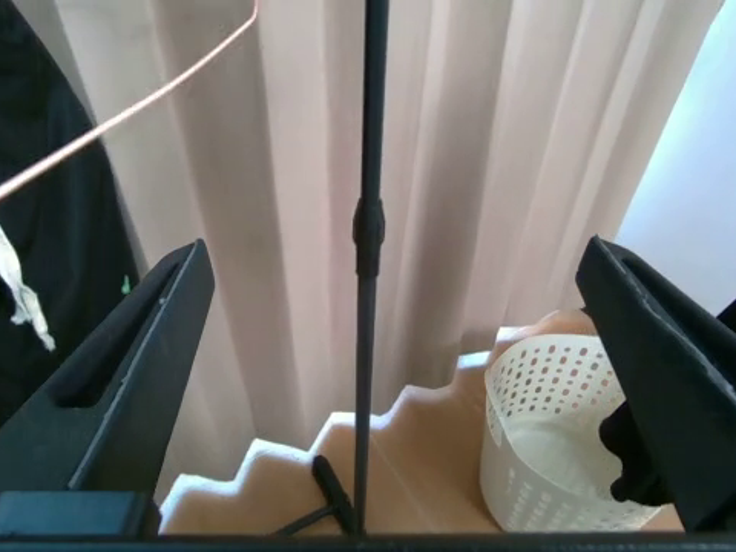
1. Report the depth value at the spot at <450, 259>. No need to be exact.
106cm
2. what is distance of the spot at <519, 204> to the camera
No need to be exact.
108cm
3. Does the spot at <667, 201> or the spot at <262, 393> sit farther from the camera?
The spot at <667, 201>
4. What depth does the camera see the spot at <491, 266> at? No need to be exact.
118cm
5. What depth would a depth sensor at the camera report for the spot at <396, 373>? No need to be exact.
122cm
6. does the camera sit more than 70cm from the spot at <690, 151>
Yes
